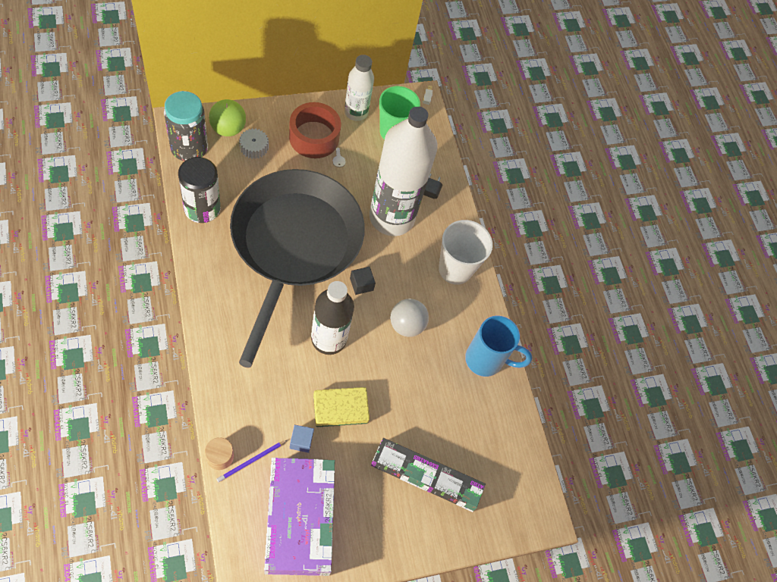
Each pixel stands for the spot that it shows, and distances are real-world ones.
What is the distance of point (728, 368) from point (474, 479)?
117.9cm

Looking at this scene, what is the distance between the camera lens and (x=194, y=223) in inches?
60.55

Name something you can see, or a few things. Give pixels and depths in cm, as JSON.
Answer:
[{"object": "charger", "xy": [432, 188], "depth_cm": 161.5}, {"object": "cylinder", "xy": [219, 453], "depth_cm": 132.7}]

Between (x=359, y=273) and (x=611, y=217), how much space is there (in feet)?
3.813

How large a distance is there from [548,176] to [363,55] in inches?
40.33

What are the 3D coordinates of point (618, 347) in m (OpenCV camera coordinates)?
(0.609, 0.149, 2.239)

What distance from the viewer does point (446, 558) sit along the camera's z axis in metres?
1.338

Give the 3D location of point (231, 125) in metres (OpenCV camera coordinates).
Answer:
(-0.293, -0.310, 1.583)

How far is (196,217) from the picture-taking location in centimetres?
151.7

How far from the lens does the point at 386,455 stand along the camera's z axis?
136.2cm

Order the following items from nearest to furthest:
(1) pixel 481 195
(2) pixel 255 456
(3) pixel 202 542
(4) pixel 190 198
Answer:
(2) pixel 255 456
(4) pixel 190 198
(3) pixel 202 542
(1) pixel 481 195

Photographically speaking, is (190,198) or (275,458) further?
(190,198)

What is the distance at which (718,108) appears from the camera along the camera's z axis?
8.686ft

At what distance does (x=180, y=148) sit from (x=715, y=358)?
151.0 cm

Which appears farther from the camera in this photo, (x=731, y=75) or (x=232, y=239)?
(x=731, y=75)

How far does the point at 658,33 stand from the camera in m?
2.755

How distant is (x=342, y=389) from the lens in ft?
4.629

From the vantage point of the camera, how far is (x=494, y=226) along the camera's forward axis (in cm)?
235.2
